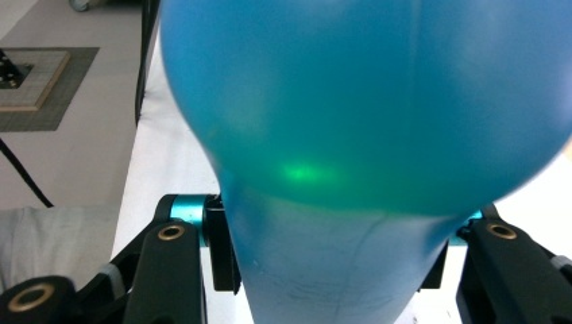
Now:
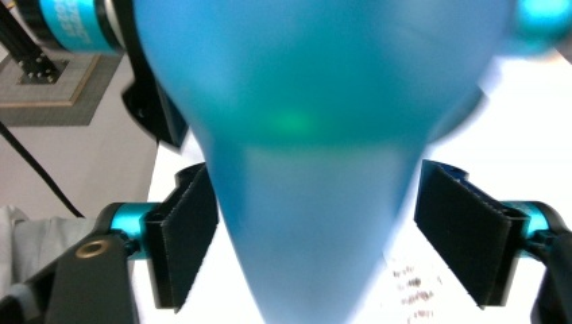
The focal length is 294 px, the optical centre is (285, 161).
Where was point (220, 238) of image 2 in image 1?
hidden
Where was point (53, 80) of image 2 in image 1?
[16, 84]
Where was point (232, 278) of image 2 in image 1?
hidden
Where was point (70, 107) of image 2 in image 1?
[36, 112]
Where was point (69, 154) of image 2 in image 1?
[34, 160]
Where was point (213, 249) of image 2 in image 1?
hidden
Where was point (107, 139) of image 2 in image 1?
[76, 144]
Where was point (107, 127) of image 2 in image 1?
[76, 132]
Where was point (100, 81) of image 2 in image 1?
[69, 86]
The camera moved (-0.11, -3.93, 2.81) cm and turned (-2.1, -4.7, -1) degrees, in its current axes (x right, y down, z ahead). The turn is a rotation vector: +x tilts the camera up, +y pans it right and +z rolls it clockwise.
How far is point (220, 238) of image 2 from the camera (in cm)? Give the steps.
In image 1: hidden, so can't triangulate
Depth ≈ 26.9 cm
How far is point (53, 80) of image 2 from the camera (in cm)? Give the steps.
In image 1: (16, 84)
Lens distortion: small
Without the rotation = (16, 84) rotated by (2.1, 4.7, 1) degrees = (56, 74)
Disparity in y = 74 - 80 = -6 px, too small to triangulate
Depth ≈ 157.3 cm
